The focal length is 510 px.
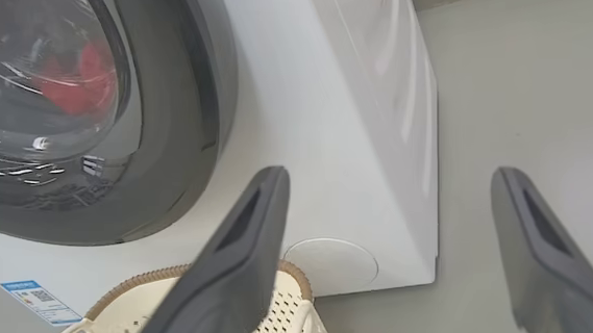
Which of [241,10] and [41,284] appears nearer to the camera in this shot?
[241,10]

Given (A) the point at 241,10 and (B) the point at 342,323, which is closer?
(A) the point at 241,10

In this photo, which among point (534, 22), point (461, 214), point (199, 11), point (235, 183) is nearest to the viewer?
point (199, 11)

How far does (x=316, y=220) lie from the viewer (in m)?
0.56

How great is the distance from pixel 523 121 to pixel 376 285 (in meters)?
0.38

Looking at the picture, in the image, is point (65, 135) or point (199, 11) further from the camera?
point (65, 135)

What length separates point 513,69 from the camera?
896mm

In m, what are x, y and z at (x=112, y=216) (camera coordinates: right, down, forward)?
(-0.184, 0.051, 0.554)

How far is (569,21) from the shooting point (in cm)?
93.0

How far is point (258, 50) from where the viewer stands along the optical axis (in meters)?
0.43

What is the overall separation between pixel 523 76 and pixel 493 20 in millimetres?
244

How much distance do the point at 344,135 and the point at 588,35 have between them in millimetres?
671

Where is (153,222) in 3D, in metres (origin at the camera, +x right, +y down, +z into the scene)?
(-0.139, 0.055, 0.539)

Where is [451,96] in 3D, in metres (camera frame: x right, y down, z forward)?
(0.286, -0.129, 0.911)

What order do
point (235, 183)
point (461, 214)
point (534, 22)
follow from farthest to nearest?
1. point (534, 22)
2. point (461, 214)
3. point (235, 183)

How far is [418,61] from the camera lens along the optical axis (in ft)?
2.52

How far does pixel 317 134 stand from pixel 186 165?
4.73 inches

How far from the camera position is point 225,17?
411 millimetres

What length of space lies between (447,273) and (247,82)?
1.201ft

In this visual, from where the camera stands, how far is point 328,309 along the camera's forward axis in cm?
68.1

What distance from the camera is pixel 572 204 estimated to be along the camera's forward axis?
625 millimetres

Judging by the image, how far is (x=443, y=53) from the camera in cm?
103.3

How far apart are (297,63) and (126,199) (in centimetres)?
22.8
